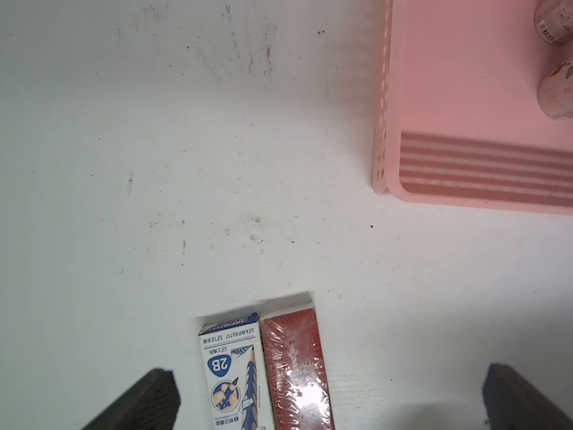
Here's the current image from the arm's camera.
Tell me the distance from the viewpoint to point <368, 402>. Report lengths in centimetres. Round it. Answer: Around 30 centimetres.
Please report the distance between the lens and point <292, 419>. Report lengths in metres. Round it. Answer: It's roughly 0.28 metres from the lens.
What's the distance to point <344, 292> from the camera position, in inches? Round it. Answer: About 12 inches from the camera.
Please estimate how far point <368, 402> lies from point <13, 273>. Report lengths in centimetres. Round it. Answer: ~31 centimetres
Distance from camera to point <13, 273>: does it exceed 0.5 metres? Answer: no
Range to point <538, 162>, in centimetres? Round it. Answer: Roughly 30 centimetres from the viewpoint.
